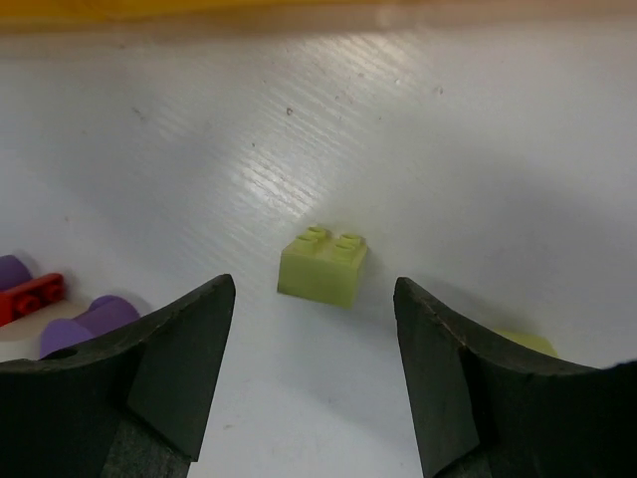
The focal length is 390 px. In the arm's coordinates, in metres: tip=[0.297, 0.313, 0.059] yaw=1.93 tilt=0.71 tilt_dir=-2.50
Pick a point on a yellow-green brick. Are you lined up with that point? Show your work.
Yellow-green brick: pixel (321, 264)
Spot straight below the gripper: (318, 279)
Offset right in the image ≈ 0.002 m
Offset up in the image ≈ 0.007 m
Image right, in the arm's axes = (cos(yaw), sin(yaw)) = (cos(1.93), sin(1.93)) = (-0.352, 0.936)
Image up, in the arm's axes = (-sin(yaw), cos(yaw)) = (-0.936, -0.352)
Move = offset right × image right + offset up × image up = 0.002 × (-0.352, 0.936) + 0.007 × (-0.936, -0.352) = (-0.007, -0.001) m
Goal = tip + move = (0.297, 0.313) + (-0.007, -0.001) = (0.290, 0.312) m
Distance to move = √((-0.007)² + (-0.001)²) = 0.007 m
Lined up (within 0.02 m)? 0.007 < 0.02, so yes
